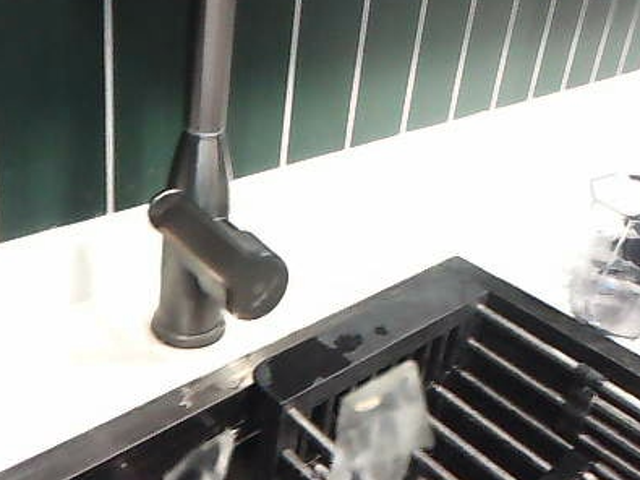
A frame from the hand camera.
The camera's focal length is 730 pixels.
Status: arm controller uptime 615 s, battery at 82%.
1. Check whether the distance from the camera to the point @ (635, 253) is below 270 millimeters. Answer in JSON.
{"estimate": false}
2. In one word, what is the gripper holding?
Nothing
3. Along the camera's depth axis, how much farther is the spot at pixel (626, 52) than the slatted rack @ (587, 445), in mm? Roughly is fine. Answer in JSON.
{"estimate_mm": 456}
4. Tell me the distance from the viewpoint to the spot at pixel (530, 479). In mm, please. Roughly is fine. Answer in JSON.
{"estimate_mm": 512}
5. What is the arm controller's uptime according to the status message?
The arm controller's uptime is 615 s.
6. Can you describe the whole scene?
A dark faucet stands on a bright white countertop behind a black sink, with a slatted rack at the sink. The wall behind is covered in dark green tiles with pale vertical lines. A clear object sits at the right edge, and translucent pieces show at the bottom of the view.
7. Along the viewing direction, how far away is the spot at pixel (370, 255), in mm? Roughly is fine. Answer in JSON.
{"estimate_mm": 606}
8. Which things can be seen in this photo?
A dark faucet, a black sink with a slatted rack, a white countertop, green wall tiles, and a clear object at the right edge are in view.
